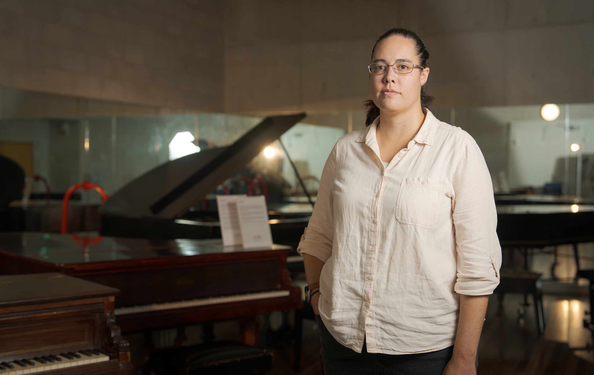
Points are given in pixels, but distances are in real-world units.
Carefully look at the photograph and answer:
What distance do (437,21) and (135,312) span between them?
6.67 m

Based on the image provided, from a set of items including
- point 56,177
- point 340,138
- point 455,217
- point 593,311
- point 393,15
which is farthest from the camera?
point 393,15

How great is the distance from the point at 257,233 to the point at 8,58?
4.68 m

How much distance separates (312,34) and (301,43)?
23 cm

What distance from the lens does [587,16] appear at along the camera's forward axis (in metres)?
6.98

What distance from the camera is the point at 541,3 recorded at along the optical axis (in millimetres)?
7227

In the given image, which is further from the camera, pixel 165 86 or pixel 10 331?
pixel 165 86

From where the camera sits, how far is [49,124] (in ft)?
21.8

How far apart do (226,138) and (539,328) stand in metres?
5.55

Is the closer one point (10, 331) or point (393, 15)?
point (10, 331)

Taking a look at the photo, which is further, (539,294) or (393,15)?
(393,15)

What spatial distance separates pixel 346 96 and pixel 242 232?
5542 mm

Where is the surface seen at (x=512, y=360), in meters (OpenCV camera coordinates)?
(1.50, 1.20, 3.71)

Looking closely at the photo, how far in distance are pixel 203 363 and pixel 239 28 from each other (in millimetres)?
7485

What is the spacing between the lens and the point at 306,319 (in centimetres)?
351

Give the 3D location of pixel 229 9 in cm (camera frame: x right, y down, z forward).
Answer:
(-113, -298, 898)

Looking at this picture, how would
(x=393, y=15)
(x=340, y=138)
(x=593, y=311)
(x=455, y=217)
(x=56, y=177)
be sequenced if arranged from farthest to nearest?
(x=393, y=15) → (x=56, y=177) → (x=593, y=311) → (x=340, y=138) → (x=455, y=217)

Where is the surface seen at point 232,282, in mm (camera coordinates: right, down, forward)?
(-342, 502, 2826)

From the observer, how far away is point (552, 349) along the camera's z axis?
13.0 feet

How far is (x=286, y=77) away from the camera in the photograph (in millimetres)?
8516

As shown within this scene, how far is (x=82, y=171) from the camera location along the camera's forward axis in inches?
278

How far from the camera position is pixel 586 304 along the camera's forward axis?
5770 mm

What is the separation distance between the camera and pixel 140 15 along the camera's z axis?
7750mm
